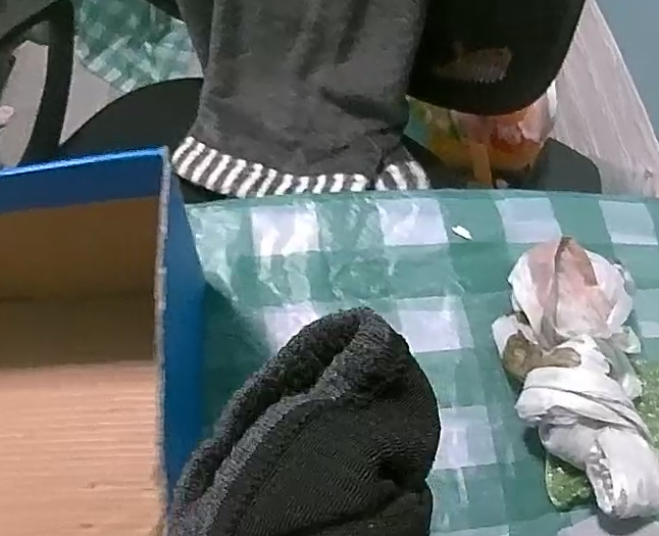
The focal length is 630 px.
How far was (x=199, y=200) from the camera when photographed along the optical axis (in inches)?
25.03

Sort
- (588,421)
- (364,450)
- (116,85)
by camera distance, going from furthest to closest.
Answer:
(116,85), (588,421), (364,450)

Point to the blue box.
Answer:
(180, 308)

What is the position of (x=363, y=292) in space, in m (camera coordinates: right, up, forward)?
(0.018, -0.013, 0.329)

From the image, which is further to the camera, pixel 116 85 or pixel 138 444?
pixel 116 85

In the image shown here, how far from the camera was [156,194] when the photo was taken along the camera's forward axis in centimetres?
24.2

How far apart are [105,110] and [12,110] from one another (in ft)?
2.652

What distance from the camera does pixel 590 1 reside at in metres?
0.956

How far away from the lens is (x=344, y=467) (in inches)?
4.12

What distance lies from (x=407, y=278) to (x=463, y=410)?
0.253 ft

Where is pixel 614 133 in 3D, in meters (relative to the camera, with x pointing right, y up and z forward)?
(0.447, 0.237, 0.920)

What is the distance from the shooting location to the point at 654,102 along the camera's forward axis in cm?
80.3

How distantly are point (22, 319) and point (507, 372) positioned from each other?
25.9 cm

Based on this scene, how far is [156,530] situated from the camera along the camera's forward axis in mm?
264

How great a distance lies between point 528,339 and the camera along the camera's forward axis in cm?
29.8

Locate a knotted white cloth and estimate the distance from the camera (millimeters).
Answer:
(583, 390), 259 millimeters

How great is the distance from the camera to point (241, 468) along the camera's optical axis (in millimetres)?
108

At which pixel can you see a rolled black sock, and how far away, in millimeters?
(317, 472), 104 millimeters

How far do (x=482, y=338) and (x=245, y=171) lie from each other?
0.371 metres

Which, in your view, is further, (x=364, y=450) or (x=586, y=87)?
(x=586, y=87)
